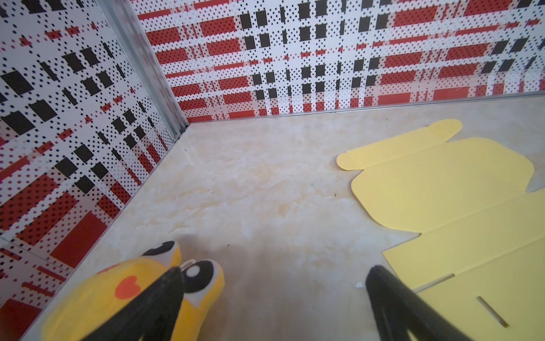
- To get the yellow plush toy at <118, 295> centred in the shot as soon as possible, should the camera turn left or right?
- left
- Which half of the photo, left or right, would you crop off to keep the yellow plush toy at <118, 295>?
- right
